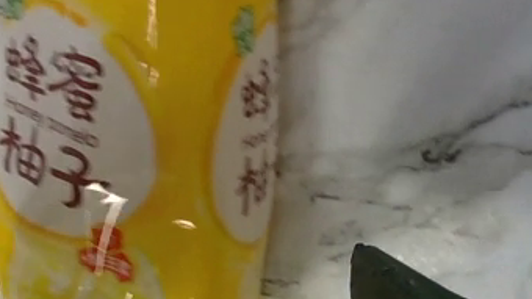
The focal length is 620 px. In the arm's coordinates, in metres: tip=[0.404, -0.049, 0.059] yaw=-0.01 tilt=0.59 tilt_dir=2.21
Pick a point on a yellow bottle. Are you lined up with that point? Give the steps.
Yellow bottle: at (136, 130)
Going straight down, the gripper lands at: (171, 263)
Offset right in the image: about -0.002 m
Offset up in the image: about 0.036 m
Image right, in the arm's axes = (cos(yaw), sin(yaw)) = (cos(-0.01), sin(-0.01)) = (1.000, -0.010)
Image up, in the arm's axes = (-sin(yaw), cos(yaw)) = (0.010, 1.000)
Move = offset right * image right + offset up * image up = -0.002 * (1.000, -0.010) + 0.036 * (0.010, 1.000) = (-0.002, 0.036) m
New position = tip + move = (0.404, -0.049) + (-0.002, 0.036) = (0.402, -0.013) m
Distance to move = sqrt((-0.002)^2 + 0.036^2) = 0.036 m
Lined up (within 0.02 m)? 0.036 >= 0.02, so no
